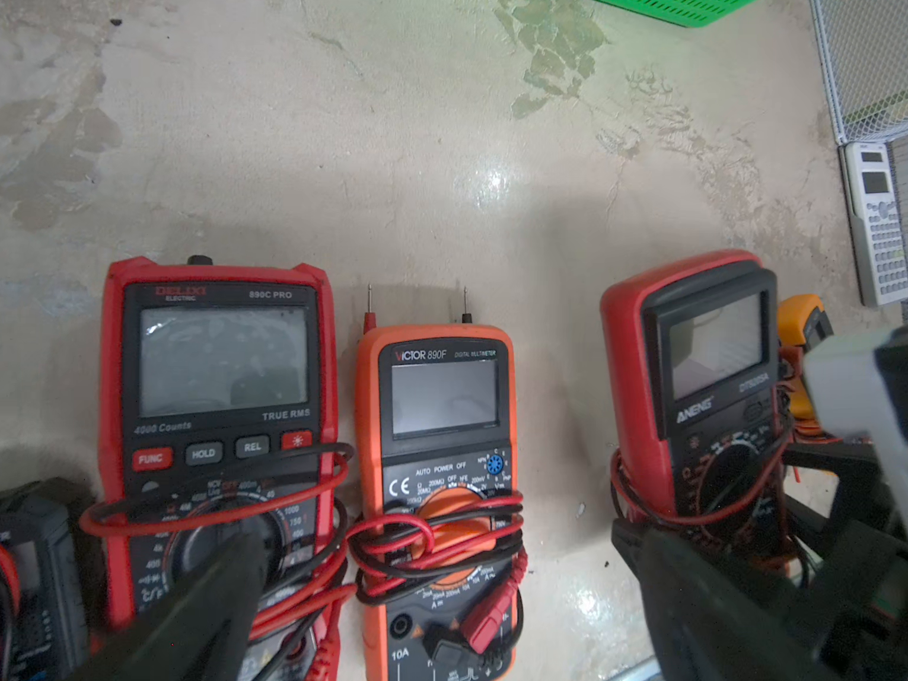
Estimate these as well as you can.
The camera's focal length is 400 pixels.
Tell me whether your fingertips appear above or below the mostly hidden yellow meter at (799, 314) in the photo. The fingertips appear below the mostly hidden yellow meter at (799, 314) in the photo.
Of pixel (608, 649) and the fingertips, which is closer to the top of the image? The fingertips are nearer the top of the image than pixel (608, 649).
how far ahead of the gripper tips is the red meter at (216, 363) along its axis 6.5 cm or so.
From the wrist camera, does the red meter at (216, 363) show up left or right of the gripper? It's left for the red meter at (216, 363).
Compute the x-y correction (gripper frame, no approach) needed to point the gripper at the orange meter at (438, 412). To center the orange meter at (438, 412) on the tool axis, the gripper moves 0.7 cm to the left and 3.0 cm down.
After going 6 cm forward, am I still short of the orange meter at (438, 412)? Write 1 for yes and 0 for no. 1
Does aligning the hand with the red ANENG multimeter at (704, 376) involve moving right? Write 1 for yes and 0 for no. 1
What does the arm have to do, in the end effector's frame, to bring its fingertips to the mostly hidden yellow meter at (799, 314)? It's 28.4 cm to the right, 5.0 cm down and 23.3 cm forward.
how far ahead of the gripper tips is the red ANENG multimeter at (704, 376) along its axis Around 9.4 cm to go.
